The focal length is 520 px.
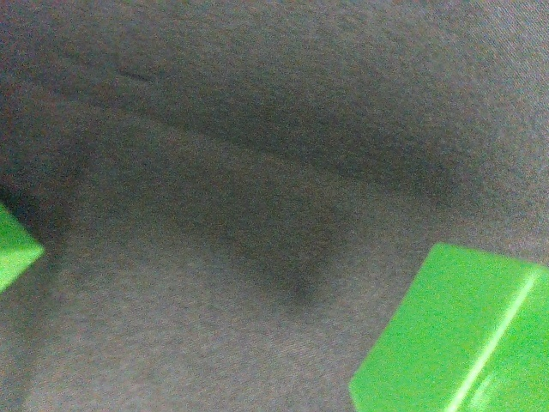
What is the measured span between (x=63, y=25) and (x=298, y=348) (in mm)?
119

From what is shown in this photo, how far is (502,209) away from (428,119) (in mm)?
34

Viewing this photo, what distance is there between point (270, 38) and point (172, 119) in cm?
3.8

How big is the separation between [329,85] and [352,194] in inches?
1.30

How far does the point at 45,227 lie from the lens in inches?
6.21

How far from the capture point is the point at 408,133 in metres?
0.155

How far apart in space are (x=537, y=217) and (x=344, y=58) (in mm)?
73

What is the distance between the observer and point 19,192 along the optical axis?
0.158m

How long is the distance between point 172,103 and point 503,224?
4.10 inches

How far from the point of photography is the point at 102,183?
157 millimetres

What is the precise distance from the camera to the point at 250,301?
15.7 cm

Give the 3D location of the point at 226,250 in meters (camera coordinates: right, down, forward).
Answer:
(-0.015, 0.013, 0.157)

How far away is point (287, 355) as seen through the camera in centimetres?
15.8

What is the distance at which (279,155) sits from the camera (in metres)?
0.156

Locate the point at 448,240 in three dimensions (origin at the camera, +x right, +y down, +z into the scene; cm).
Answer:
(5.1, 1.0, 15.6)

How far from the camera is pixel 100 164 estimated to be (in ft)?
0.515

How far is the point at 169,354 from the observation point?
0.158m

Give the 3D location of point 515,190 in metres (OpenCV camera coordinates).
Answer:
(0.071, -0.005, 0.155)
